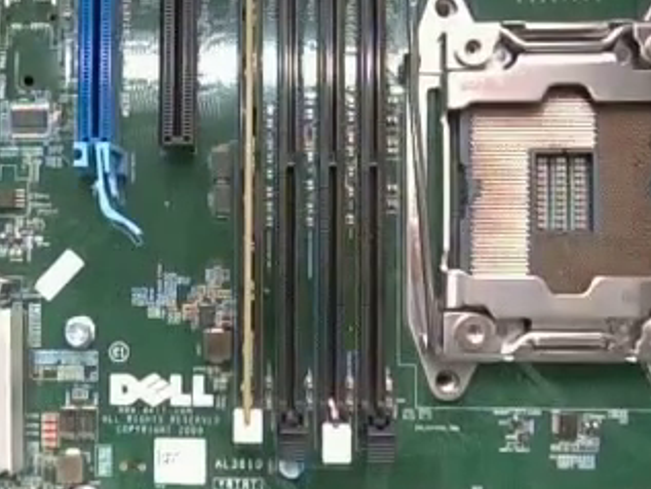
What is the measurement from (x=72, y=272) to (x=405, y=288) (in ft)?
0.277

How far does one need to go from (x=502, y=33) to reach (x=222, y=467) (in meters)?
0.129

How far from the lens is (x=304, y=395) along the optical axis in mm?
200

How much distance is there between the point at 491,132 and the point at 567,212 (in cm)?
2.8

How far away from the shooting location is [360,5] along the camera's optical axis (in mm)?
211

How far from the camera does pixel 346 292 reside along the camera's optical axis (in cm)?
20.5

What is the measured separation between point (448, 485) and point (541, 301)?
51 mm

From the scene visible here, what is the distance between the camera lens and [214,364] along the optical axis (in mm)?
203

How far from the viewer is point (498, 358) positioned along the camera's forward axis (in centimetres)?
20.5

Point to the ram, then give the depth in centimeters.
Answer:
(249, 140), 20.5 centimeters

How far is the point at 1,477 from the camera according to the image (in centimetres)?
19.3

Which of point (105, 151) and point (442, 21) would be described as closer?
point (105, 151)

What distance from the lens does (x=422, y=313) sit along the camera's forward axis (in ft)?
0.679

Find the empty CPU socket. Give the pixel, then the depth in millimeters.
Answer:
[561, 171], 214 millimeters

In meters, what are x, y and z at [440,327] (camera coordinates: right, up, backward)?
(0.028, -0.021, -0.206)

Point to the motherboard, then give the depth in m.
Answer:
(157,409), 0.201 m

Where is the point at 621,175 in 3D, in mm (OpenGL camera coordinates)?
(72, 16, -213)

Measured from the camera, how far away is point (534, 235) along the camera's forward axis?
0.210 metres
